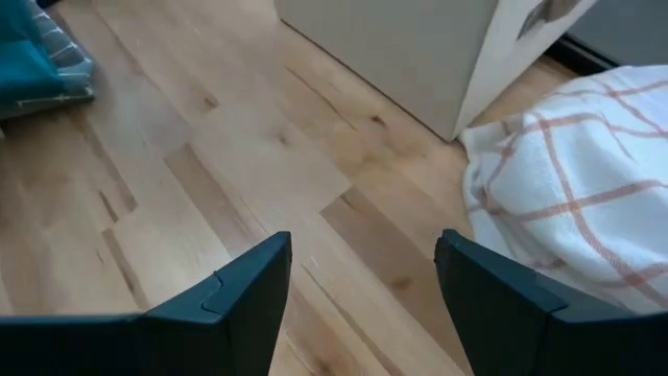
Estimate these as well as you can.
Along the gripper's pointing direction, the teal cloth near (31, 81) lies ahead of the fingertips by 27.1 cm.
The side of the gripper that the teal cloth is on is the left.
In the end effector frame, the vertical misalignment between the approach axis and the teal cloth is 3.8 cm up.
